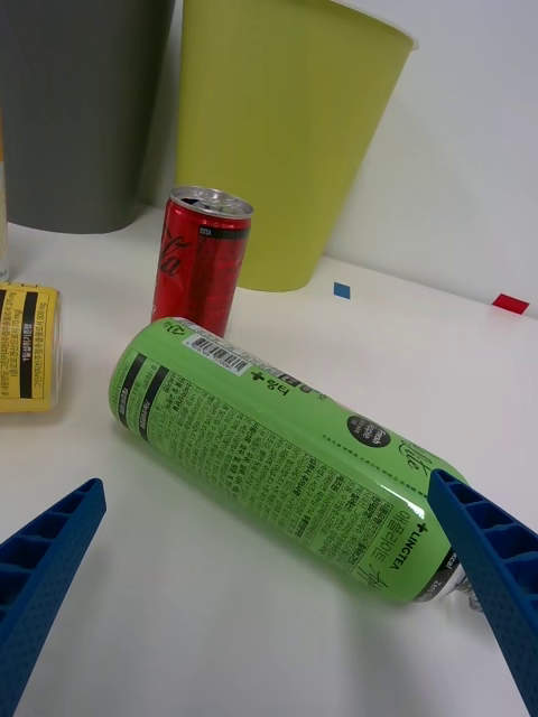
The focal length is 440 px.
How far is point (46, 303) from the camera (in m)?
0.204
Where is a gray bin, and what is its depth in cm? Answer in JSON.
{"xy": [77, 101], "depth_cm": 35.7}
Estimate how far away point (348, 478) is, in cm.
17.0
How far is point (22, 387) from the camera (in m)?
0.199
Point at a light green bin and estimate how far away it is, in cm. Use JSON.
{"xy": [290, 113], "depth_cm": 33.5}
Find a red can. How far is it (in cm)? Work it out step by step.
Pixel: (202, 244)
Opposite edges: (162, 250), (240, 268)
Size in pixels = √((240 - 162)² + (268 - 250)²) = 80 px
Physical size ≈ 4.9 cm
Depth = focal length × physical size / size in pixels = 440 × 4.9 / 80 = 26.9 cm
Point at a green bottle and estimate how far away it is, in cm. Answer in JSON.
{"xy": [359, 496], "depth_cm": 16.8}
